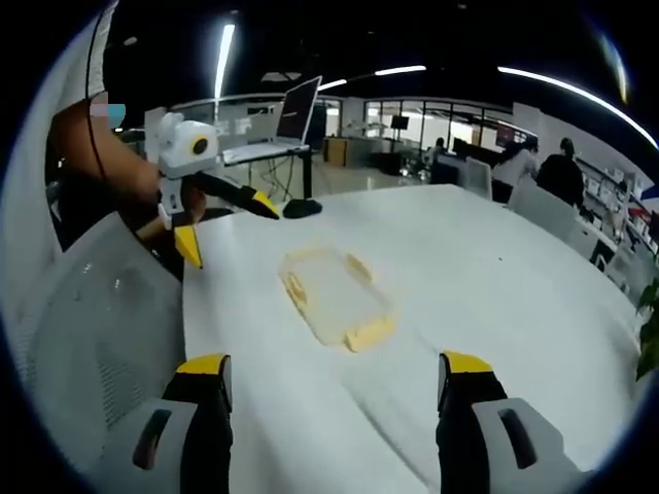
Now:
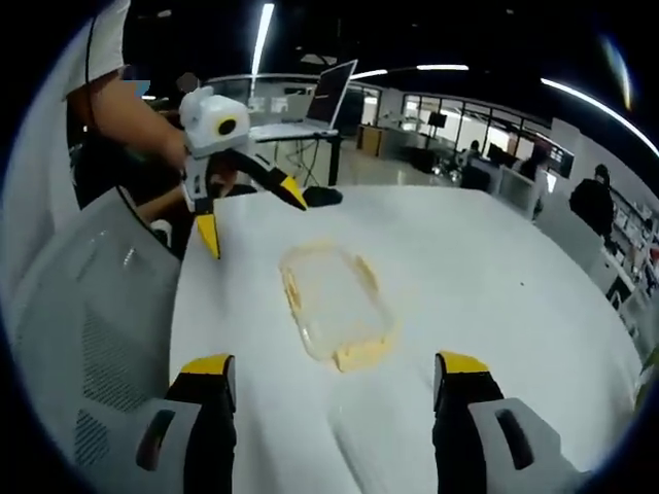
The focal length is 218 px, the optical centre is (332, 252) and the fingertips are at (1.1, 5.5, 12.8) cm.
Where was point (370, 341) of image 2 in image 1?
[374, 323]
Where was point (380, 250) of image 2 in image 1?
[369, 248]
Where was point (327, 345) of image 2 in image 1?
[335, 331]
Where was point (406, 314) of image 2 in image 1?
[401, 298]
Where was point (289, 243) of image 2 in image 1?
[283, 252]
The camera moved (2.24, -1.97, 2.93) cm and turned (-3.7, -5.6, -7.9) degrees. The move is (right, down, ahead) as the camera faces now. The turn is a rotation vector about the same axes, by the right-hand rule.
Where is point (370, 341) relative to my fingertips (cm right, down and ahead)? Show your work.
Match in image 1: (374, 323)
Lens distortion: too large to triangulate
Depth ≈ 22.1 cm
Right of the camera ≈ 4.2 cm
Down from the camera ≈ 9.7 cm
Offset = (right, down, depth) - fingertips = (4.2, 9.7, 22.1) - (1.1, 5.5, 12.8) = (3.1, 4.2, 9.3) cm
If I closed now, would that point be between the fingertips? no
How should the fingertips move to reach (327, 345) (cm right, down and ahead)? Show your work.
Match in image 1: (335, 331)
Lens distortion: small
With the camera's turn undone = (335, 331) rotated by (3.7, 5.6, 7.9) degrees = (346, 317)
Parallax in y = 317 - 345 = -28 px
Pixels from centre = 317 - 252 = 65 px
Depth = (focal length * move down - pixels from centre * move ahead) / parallax = (218 * (-1.97) - 65 * 2.93) / (-28) = (-429.46 - 190.45) / (-28) = -619.91 / (-28) = 22.1 cm
Right of the camera ≈ -0.5 cm
Down from the camera ≈ 10.0 cm
Offset = (right, down, depth) - fingertips = (-0.5, 10.0, 22.1) - (1.1, 5.5, 12.8) = (-1.6, 4.5, 9.3) cm
If I closed now, would that point be between the fingertips? no
